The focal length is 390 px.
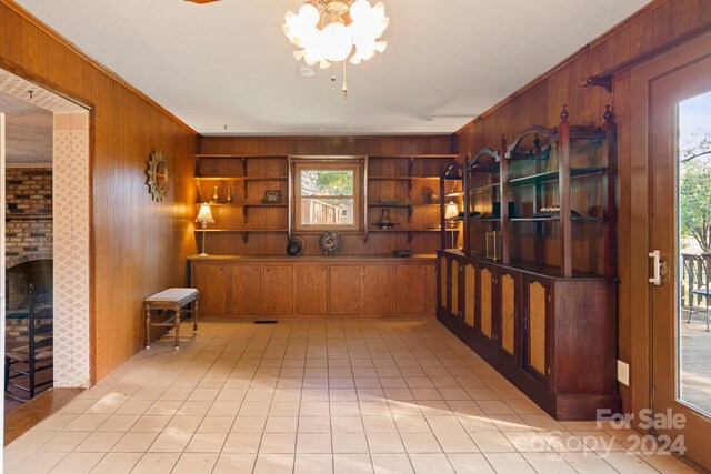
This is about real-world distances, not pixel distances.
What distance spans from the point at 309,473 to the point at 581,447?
1.62 m

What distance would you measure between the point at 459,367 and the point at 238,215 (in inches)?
157

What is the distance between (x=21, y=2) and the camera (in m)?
2.36

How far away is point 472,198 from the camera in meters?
5.23

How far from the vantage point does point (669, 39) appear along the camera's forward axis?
2193 mm

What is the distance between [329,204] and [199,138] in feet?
7.30

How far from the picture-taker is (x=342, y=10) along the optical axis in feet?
6.53

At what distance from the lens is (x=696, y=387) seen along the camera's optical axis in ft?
7.03

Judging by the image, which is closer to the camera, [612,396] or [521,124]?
[612,396]

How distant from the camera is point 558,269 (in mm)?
3098

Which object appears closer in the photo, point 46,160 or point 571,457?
point 571,457

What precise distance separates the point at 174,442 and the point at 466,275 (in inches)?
125

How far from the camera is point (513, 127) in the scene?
4.08m

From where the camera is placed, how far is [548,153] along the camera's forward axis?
338 centimetres

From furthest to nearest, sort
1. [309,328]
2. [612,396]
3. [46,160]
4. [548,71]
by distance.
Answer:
[46,160]
[309,328]
[548,71]
[612,396]

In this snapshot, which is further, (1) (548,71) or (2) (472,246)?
(2) (472,246)

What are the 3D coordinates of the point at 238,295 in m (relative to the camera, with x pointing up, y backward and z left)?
(-0.83, -5.46, 1.65)

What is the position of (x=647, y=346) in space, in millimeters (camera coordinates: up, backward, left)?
(-682, -2396, -1808)

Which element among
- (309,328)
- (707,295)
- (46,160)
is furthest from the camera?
(46,160)

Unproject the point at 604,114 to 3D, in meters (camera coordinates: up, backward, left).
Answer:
(0.86, -2.73, -1.76)

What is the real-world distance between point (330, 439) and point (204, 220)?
4050 millimetres

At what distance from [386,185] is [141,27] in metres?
3.95

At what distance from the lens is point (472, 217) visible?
14.8ft
